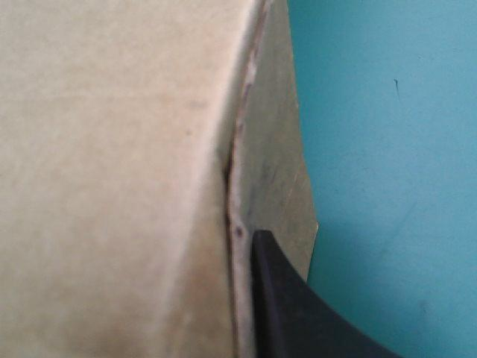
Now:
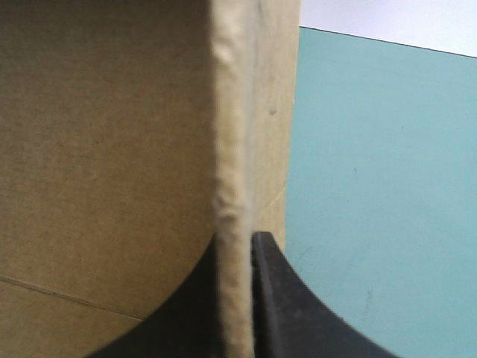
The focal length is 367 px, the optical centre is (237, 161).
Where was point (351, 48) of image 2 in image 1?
out of view
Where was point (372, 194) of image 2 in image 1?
[399, 101]
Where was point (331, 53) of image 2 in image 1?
out of view
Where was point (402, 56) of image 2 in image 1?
out of view
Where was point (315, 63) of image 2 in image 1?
out of view
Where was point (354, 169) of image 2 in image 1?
[366, 64]
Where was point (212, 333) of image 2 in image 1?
on the gripper
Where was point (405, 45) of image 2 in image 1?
out of view
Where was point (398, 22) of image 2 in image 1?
out of view
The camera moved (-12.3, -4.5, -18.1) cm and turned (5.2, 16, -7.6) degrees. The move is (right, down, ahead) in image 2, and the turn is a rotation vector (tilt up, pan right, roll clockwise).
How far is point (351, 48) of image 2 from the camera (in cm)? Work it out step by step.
In image 1: out of view, so can't triangulate
Depth ≈ 53.4 cm
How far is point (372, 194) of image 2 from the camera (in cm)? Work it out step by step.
In image 1: (399, 101)
Lens distortion: small
Without the rotation = (399, 101) rotated by (-5.2, -16, 7.6) degrees = (290, 152)
Shift in x = 290 - 372 = -82 px
Pixels from centre = 290 - 237 = 53 px
Depth = (focal length · move right - pixels from centre · move ahead) / shift = (367 · (-12.3) - 53 · (-18.1)) / (-82) = (-4514.1 - (-959.3)) / (-82) = -3554.8 / (-82) = 43.4 cm
